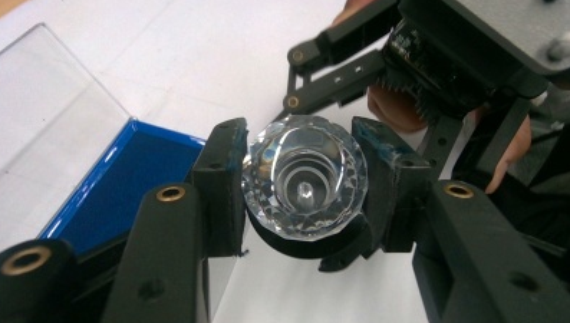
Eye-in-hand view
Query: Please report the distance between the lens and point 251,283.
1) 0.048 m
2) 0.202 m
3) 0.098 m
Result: 2
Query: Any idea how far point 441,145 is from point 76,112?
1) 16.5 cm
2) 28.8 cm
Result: 2
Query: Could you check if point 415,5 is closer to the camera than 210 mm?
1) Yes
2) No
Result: 1
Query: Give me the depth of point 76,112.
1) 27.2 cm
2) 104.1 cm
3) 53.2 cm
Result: 1
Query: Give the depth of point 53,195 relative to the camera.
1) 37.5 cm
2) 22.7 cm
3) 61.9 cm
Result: 2
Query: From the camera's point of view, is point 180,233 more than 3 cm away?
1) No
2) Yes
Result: 2
